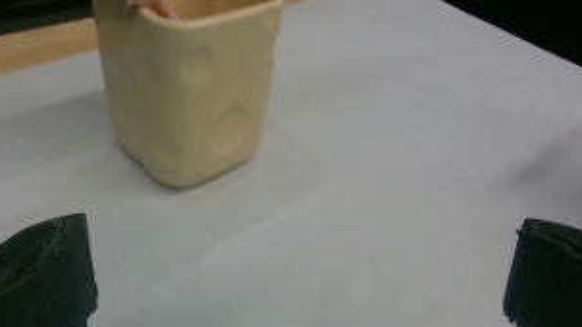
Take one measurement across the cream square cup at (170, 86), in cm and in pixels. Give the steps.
Real span ~ 9.7 cm
Edges: (105, 86), (270, 86)
Span in pixels = 270 - 105 = 165 px
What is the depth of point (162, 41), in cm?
19.1
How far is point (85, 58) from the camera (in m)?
0.357
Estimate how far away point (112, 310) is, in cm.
20.9
